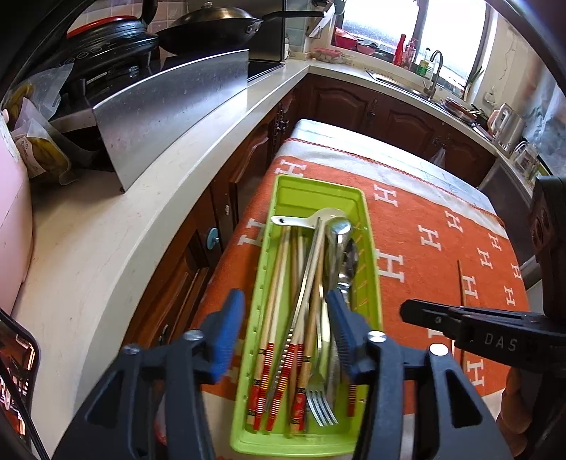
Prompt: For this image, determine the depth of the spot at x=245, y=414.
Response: Approximately 14.5 centimetres.

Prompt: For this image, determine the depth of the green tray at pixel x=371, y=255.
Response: Approximately 21.6 centimetres.

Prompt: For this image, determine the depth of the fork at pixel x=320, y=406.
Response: Approximately 15.4 centimetres.

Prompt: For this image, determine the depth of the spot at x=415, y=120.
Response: Approximately 75.6 centimetres.

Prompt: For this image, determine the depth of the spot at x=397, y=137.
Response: Approximately 85.4 centimetres.

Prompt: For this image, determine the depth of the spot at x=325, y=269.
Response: Approximately 23.4 centimetres.

